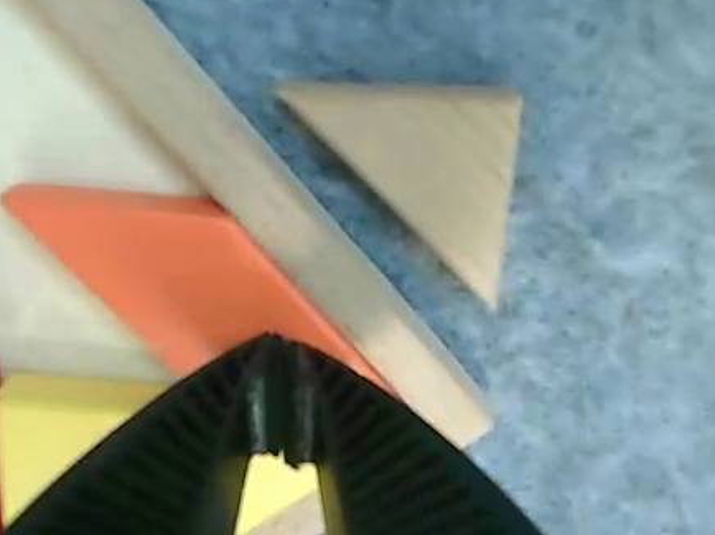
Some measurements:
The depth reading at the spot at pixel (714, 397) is 13.5 cm.
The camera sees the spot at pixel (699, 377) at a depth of 13.3 cm.
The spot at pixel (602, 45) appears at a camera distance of 10.7 cm.
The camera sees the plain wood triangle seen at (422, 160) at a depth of 10.6 cm.
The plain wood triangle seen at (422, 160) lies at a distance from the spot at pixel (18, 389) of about 7.9 cm.
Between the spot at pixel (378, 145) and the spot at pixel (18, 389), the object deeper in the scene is the spot at pixel (18, 389).
